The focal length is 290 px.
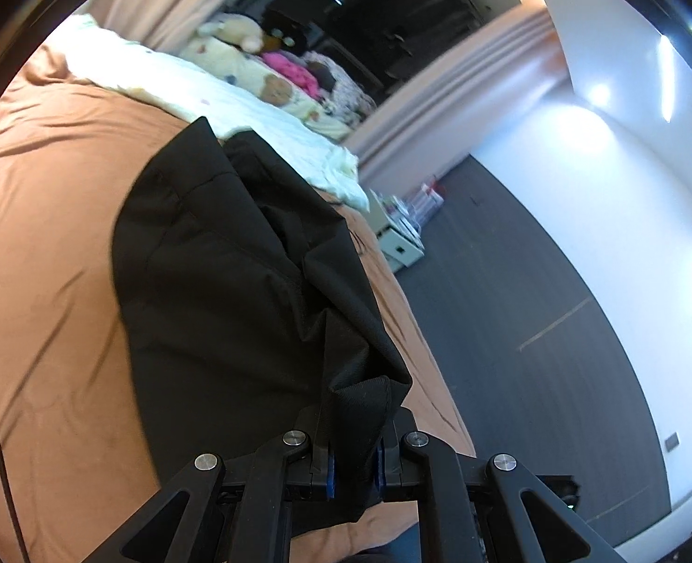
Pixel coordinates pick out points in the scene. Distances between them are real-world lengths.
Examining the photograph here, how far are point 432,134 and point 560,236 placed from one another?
3.235 ft

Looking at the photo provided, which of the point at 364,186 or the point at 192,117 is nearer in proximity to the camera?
the point at 192,117

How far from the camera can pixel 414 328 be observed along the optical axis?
2.792 ft

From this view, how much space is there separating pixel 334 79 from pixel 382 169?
657 millimetres

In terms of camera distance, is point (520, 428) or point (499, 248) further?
point (499, 248)

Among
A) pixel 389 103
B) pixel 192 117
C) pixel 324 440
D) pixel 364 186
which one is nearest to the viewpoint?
pixel 324 440

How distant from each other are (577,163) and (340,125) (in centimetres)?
154.0

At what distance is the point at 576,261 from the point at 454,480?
5.525 ft

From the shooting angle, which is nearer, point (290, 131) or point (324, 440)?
point (324, 440)

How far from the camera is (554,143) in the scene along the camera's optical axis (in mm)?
1389

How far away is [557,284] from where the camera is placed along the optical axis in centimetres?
123.3

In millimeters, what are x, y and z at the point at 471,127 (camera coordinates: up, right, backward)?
(1054, 834, -1591)

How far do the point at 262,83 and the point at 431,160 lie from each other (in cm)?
116.0

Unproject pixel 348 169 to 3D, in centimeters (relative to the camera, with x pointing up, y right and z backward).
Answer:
(50.9, 1.1, -122.5)

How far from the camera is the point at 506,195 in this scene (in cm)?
155.2

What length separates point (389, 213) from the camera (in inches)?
64.28

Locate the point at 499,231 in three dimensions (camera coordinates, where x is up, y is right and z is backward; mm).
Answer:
(320, 926, -1532)

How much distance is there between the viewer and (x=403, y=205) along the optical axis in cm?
163.8

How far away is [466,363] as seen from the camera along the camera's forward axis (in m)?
1.464

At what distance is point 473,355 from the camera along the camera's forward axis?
4.761 feet

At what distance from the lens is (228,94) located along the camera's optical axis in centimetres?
88.2

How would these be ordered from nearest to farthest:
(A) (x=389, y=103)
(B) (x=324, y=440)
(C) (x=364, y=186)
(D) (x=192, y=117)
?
(B) (x=324, y=440) → (D) (x=192, y=117) → (A) (x=389, y=103) → (C) (x=364, y=186)

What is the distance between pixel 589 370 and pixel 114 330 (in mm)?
1735
